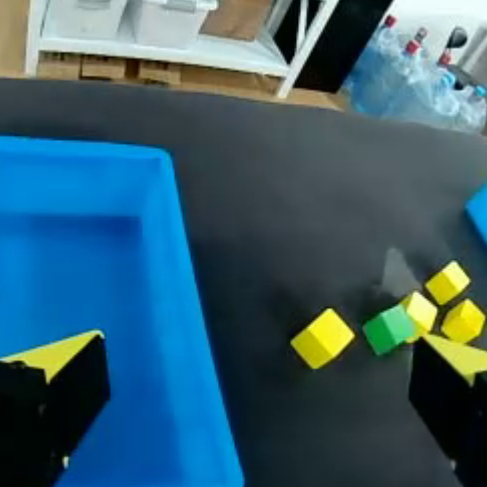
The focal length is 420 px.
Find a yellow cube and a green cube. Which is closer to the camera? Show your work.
Yellow cube: pixel (325, 337), depth ≈ 29.2 cm
Green cube: pixel (391, 325), depth ≈ 32.6 cm
Depths: 29.2 < 32.6
Closer: yellow cube
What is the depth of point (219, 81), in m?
1.789
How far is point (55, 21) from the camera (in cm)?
129.4
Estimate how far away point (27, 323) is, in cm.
23.6
